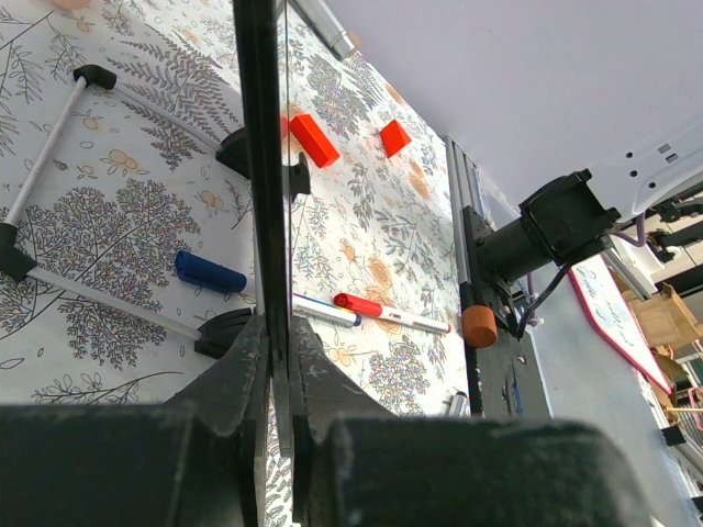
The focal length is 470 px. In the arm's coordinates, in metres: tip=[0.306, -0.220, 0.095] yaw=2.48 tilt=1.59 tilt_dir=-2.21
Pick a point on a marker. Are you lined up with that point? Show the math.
Marker: at (358, 304)
Spot straight below the gripper: (152, 419)
Gap right in the image ≈ 0.133 m
Gap up in the image ≈ 0.121 m
Image right, in the arm's axes = (cos(yaw), sin(yaw)) = (cos(2.48), sin(2.48)) = (-0.789, 0.614)
Image up, in the arm's axes = (-sin(yaw), cos(yaw)) = (-0.614, -0.789)
Move = gap right × image right + gap up × image up = 0.133 × (-0.789, 0.614) + 0.121 × (-0.614, -0.789) = (-0.179, -0.014) m
Goal = tip + move = (0.306, -0.220) + (-0.179, -0.014) = (0.127, -0.234) m
Distance to move = √((-0.179)² + (-0.014)²) = 0.180 m
Lined up (within 0.02 m)? 0.180 ≥ 0.02, so no
